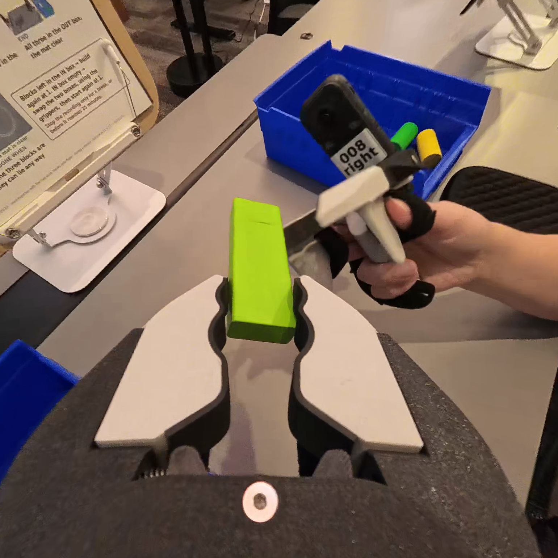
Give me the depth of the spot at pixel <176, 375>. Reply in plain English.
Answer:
The camera is 0.074m from the spot at pixel <176, 375>.
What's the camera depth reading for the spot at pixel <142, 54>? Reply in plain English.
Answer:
Approximately 2.215m.
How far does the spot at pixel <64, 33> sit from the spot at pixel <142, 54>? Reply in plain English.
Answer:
Somewhere around 2.476m.
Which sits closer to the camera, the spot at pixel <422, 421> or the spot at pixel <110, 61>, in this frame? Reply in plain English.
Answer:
Going with the spot at pixel <422, 421>.
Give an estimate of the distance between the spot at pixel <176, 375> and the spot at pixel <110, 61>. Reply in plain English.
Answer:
approx 0.435m
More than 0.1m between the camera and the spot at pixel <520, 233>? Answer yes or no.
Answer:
yes
